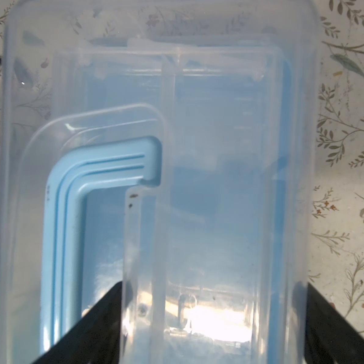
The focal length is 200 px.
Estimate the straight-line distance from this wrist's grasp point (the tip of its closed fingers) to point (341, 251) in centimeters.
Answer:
15.8

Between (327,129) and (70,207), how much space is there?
208 millimetres

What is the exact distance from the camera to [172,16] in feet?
0.69

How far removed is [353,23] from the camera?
164mm

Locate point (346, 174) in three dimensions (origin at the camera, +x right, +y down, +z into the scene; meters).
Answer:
(0.155, -0.006, 0.170)

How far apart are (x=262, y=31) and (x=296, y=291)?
0.24 meters

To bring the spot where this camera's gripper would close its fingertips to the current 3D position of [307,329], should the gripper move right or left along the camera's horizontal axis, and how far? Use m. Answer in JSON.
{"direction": "right", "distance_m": 0.037}

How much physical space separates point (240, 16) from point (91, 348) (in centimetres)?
25.1

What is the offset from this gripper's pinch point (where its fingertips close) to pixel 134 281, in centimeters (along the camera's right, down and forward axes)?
(-5.2, 3.0, 8.8)

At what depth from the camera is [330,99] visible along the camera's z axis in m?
0.17

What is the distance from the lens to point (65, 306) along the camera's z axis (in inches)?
4.16

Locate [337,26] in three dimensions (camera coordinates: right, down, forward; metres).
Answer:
(0.146, -0.137, 0.168)

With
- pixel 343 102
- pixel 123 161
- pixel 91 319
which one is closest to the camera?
pixel 91 319

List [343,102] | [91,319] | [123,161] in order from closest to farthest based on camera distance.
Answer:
[91,319], [123,161], [343,102]

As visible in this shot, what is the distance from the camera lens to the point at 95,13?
0.23 metres

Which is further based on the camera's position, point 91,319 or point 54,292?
point 54,292

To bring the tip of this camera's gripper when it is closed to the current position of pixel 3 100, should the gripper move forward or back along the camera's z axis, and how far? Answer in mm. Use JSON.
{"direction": "forward", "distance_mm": 171}

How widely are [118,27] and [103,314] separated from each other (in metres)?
0.25

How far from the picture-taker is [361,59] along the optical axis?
6.43 inches

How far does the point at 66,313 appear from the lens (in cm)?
10.6

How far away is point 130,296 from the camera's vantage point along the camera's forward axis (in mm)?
96

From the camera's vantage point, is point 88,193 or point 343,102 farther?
point 343,102

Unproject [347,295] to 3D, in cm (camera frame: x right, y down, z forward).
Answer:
(15.7, 10.1, 17.2)

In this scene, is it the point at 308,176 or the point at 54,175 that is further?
the point at 308,176

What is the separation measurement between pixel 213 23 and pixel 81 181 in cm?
19.5

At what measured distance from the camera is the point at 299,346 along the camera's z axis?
12.2cm
